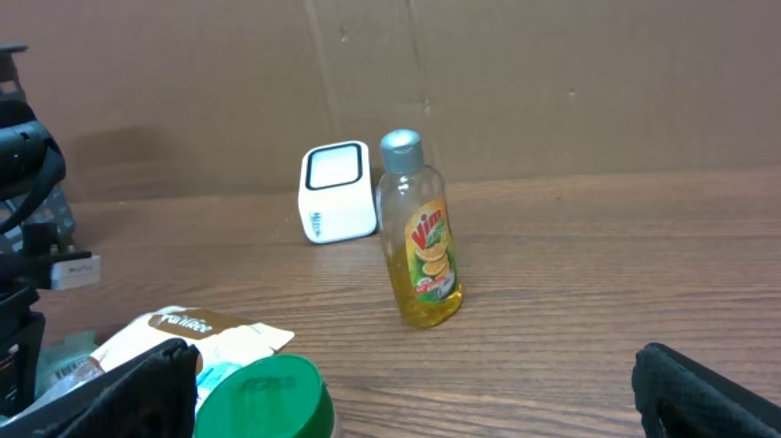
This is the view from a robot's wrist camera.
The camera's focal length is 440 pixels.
Input: Distance, please: fingertips to the yellow bottle seen at <410, 191>. (in centimeters)
Output: around 24.0 cm
